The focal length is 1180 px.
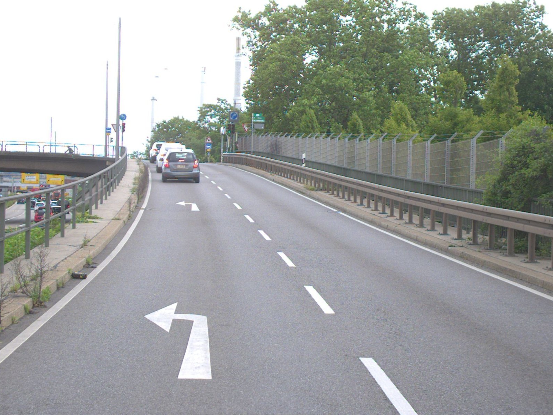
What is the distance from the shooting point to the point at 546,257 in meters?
20.3

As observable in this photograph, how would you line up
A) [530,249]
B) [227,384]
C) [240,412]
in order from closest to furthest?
[240,412] < [227,384] < [530,249]

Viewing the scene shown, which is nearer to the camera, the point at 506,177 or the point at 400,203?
the point at 506,177

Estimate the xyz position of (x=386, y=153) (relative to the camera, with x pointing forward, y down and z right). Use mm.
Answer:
(40666, -1831, 3763)

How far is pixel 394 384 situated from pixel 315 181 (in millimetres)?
40006

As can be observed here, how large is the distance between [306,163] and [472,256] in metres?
40.7

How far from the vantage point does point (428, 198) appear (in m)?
28.4

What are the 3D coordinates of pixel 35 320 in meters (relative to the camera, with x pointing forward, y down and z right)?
(12.20, 1.15, -2.49)

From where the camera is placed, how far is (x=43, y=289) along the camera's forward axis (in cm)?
1369

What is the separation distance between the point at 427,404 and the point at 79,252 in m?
12.0

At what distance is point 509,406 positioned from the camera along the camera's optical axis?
8.27 metres

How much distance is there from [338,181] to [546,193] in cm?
2440

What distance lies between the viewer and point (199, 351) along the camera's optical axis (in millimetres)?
10371

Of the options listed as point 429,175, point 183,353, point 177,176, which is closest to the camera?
point 183,353

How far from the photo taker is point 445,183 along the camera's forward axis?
3117 centimetres

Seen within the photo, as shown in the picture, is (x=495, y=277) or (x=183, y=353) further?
(x=495, y=277)

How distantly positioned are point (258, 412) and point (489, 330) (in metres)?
5.08

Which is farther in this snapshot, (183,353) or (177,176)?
(177,176)

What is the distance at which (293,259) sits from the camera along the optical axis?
67.5ft

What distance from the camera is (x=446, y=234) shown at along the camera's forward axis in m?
26.6

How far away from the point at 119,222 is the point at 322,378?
62.6 ft

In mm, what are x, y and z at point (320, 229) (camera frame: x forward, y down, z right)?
(28726, 526, 1065)

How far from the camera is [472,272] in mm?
19053
